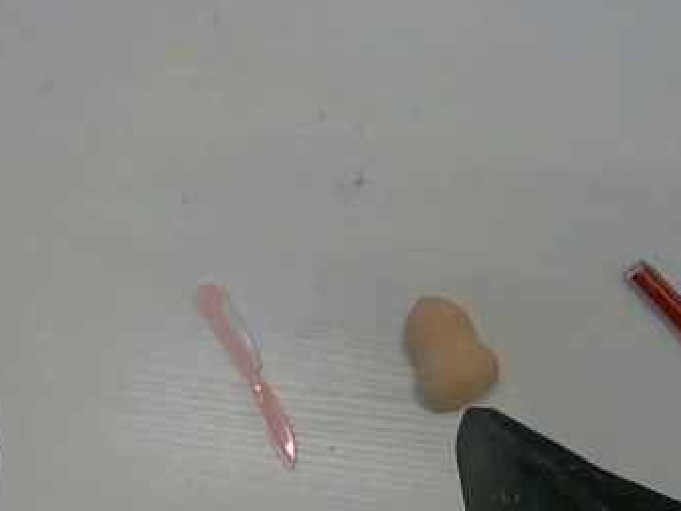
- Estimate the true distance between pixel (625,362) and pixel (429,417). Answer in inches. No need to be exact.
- Roughly 4 in.
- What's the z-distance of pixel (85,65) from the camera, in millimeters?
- 461 mm from the camera.
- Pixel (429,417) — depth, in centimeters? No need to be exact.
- Estimated at 39 cm.
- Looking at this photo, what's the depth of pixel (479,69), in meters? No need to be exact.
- Around 0.46 m.
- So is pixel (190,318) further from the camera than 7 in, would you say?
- Yes
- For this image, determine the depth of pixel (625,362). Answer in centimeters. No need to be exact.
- 40 cm, roughly.
